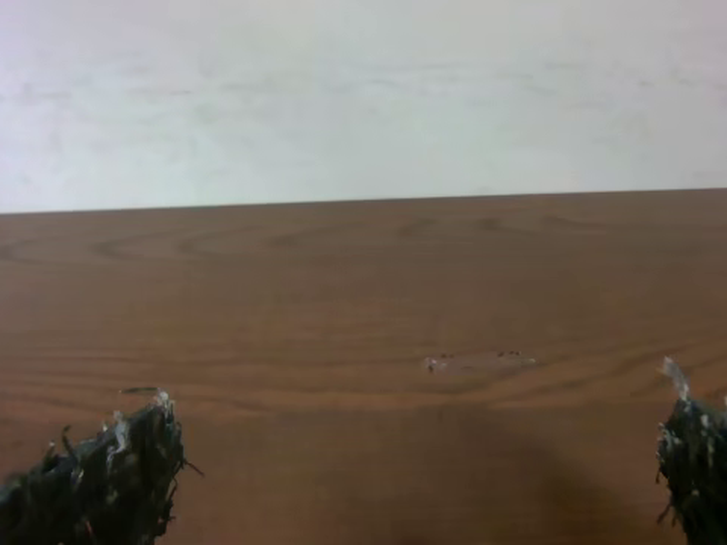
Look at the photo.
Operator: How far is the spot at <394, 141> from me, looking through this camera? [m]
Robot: 0.58 m
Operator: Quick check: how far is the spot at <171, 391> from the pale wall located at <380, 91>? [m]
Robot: 0.38 m
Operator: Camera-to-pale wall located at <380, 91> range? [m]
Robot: 0.56 m
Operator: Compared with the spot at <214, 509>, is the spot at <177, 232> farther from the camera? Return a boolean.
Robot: true
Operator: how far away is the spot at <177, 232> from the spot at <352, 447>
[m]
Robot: 0.38 m
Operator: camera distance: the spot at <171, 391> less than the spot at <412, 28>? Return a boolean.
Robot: true
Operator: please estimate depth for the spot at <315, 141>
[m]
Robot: 0.59 m
